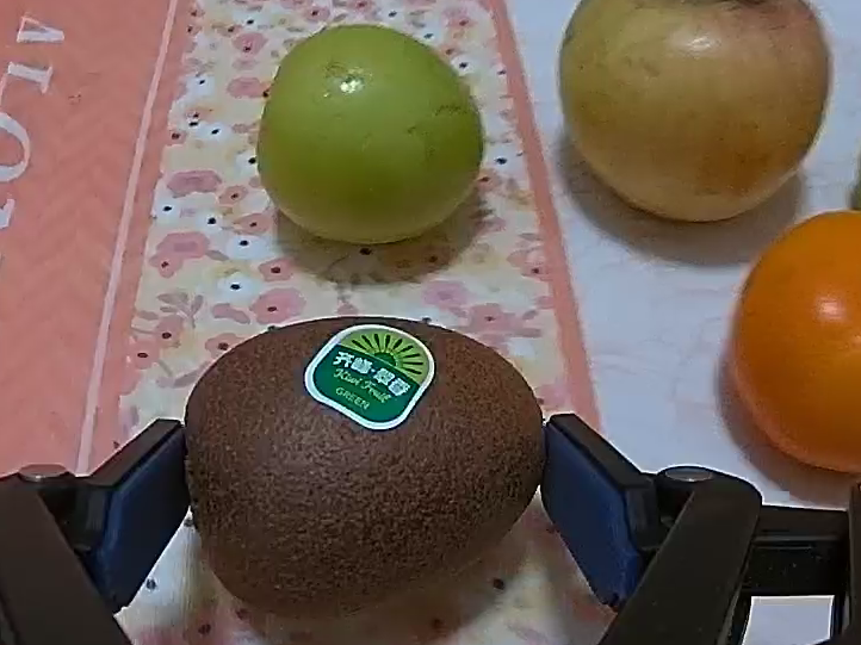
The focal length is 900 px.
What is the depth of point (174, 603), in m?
0.168
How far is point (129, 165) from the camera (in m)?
0.251
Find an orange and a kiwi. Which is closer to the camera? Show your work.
Orange: at (849, 348), depth ≈ 15.9 cm
Kiwi: at (320, 515), depth ≈ 12.6 cm
Depths: 12.6 < 15.9
Answer: kiwi
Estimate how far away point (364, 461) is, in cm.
12.8
